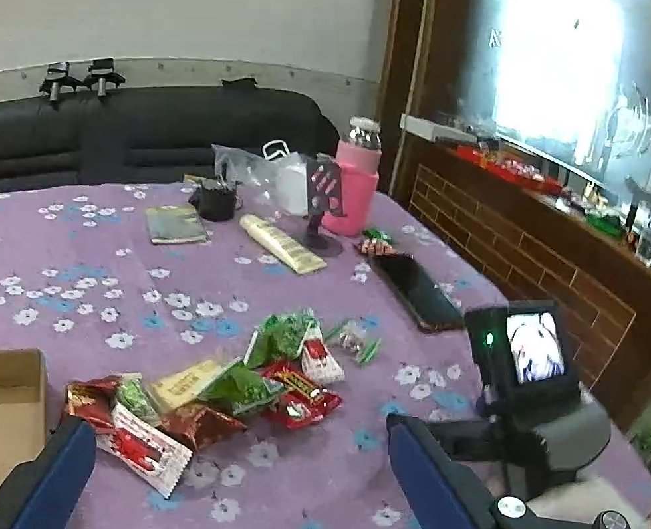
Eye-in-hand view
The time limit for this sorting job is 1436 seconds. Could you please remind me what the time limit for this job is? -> 1436 seconds
What depth does the camera see point (221,339) at? -> 0.38 m.
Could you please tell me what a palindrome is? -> A palindrome is a word or phrase that reads the same forwards and backwards.
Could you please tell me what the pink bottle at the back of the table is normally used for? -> Holding drinks
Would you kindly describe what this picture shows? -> A table with a purple floral cloth holds a pile of wrapped snacks, a phone, a pink bottle and other small items, with a black sofa behind it and gripper jaws in the foreground.
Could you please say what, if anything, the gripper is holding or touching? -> The gripper does not appear to be holding anything between its jaws.
Camera-to-dark sofa @ (116,141) range? -> 1.30 m.
Estimate the distance from the camera to point (509,66). -> 1.37 m.
